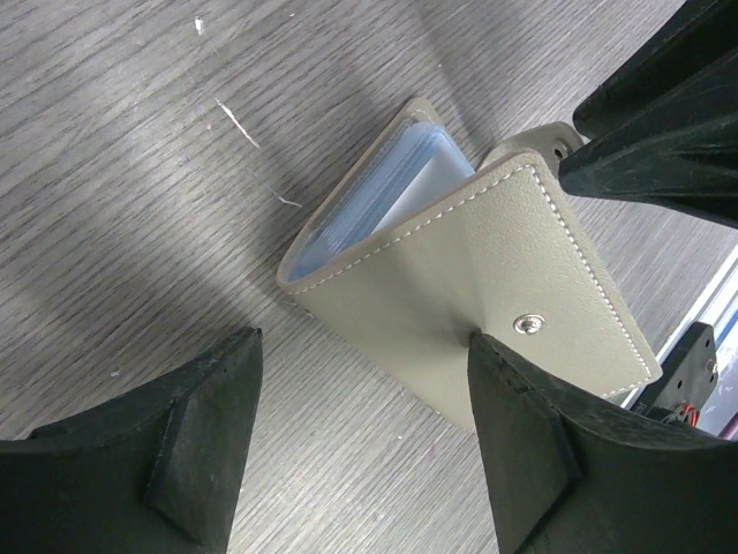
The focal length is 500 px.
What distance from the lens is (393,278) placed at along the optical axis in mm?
135

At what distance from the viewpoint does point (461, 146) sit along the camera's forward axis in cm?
18.3

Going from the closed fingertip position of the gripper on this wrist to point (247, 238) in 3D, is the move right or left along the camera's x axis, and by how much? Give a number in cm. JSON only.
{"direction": "left", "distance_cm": 3.3}

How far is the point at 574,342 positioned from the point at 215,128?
0.389 feet

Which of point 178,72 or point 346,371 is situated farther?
point 346,371

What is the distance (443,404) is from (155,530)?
118mm

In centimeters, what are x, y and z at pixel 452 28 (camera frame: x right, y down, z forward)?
(2.9, -8.5, 16.9)

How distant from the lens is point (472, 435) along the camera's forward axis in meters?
0.23

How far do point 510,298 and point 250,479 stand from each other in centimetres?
10.2

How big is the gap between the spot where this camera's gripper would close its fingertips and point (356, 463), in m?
0.07

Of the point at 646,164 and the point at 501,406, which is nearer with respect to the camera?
the point at 501,406

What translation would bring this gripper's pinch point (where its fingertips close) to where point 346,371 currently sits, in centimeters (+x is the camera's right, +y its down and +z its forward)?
(-0.6, 1.4, 2.7)

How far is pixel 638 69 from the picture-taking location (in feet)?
0.45

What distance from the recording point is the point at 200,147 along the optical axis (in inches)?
5.13

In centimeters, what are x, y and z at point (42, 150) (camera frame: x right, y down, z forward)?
(-7.3, -2.8, 11.1)

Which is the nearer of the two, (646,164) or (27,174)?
(27,174)

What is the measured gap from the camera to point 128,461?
0.225ft

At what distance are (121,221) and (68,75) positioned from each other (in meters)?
0.03

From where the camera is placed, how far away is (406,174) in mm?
144

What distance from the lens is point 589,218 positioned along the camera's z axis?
9.57 inches

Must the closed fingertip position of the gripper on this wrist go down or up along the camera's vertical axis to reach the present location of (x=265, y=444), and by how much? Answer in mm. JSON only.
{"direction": "down", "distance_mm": 36}

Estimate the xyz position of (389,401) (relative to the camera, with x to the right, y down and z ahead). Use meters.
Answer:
(0.008, 0.048, 0.192)

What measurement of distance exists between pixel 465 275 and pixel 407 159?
3.9cm

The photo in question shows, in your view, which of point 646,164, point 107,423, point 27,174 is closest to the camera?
point 107,423

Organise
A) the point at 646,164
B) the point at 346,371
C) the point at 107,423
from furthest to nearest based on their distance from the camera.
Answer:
the point at 346,371
the point at 646,164
the point at 107,423

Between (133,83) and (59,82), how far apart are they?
0.050ft

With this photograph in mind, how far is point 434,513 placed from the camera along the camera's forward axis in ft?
0.73
